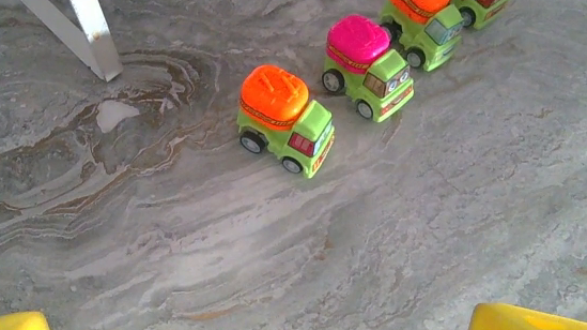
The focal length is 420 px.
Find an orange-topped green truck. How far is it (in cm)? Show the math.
Pixel: (279, 121)
Opposite edges: (269, 150), (303, 82)
Size in pixels = √((303 − 269)² + (150 − 82)²) = 76 px
Real size ≈ 3.6 cm
Depth = focal length × real size ÷ size in pixels = 420 × 3.6 ÷ 76 = 19.9 cm
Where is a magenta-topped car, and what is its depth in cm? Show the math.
Pixel: (365, 70)
Opposite edges: (328, 33), (401, 105)
Size in pixels = √((401 − 328)² + (105 − 33)²) = 103 px
Real size ≈ 5.4 cm
Depth = focal length × real size ÷ size in pixels = 420 × 5.4 ÷ 103 = 22.0 cm
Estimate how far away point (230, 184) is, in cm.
20.7
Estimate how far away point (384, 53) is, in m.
0.210
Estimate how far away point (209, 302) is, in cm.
18.3
